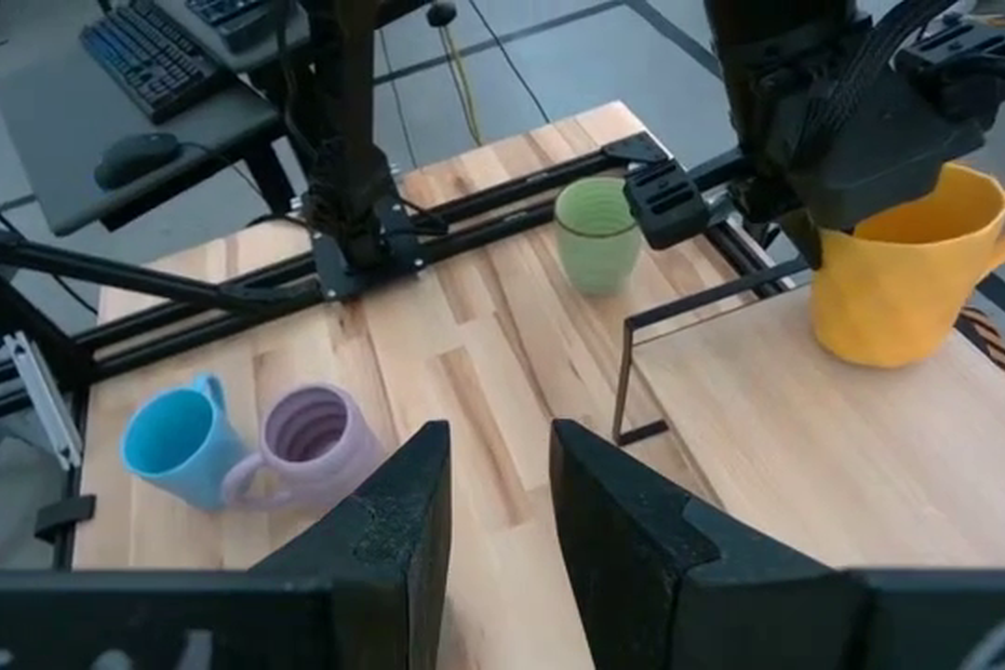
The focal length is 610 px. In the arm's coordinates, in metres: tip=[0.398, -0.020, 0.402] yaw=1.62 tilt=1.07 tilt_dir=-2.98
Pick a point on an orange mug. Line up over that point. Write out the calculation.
Orange mug: pixel (903, 270)
Going straight down, the gripper lands: below the picture
Gap right in the picture: about 0.199 m
Gap up in the picture: about 0.175 m
Picture right, in the arm's axes = (cos(yaw), sin(yaw)) = (cos(1.62), sin(1.62)) = (-0.049, 0.999)
Picture up, in the arm's axes = (-sin(yaw), cos(yaw)) = (-0.999, -0.049)
Move = gap right * picture right + gap up * picture up = 0.199 * (-0.049, 0.999) + 0.175 * (-0.999, -0.049) = (-0.185, 0.190) m
Target = tip + move = (0.398, -0.020) + (-0.185, 0.190) = (0.213, 0.170) m
Length of the move = sqrt((-0.185)^2 + 0.190^2) = 0.265 m
Lined up to begin with (within 0.02 m)? 0.265 >= 0.02, so no
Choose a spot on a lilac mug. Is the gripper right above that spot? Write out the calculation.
Lilac mug: pixel (324, 417)
Going straight down, the gripper lands: below the picture
Gap right in the picture: about -0.189 m
Gap up in the picture: about 0.233 m
Picture right, in the arm's axes = (cos(yaw), sin(yaw)) = (cos(1.62), sin(1.62)) = (-0.049, 0.999)
Picture up, in the arm's axes = (-sin(yaw), cos(yaw)) = (-0.999, -0.049)
Move = gap right * picture right + gap up * picture up = -0.189 * (-0.049, 0.999) + 0.233 * (-0.999, -0.049) = (-0.224, -0.200) m
Target = tip + move = (0.398, -0.020) + (-0.224, -0.200) = (0.174, -0.220) m
Length of the move = sqrt((-0.224)^2 + (-0.200)^2) = 0.300 m
Lined up (within 0.02 m)? 0.300 >= 0.02, so no
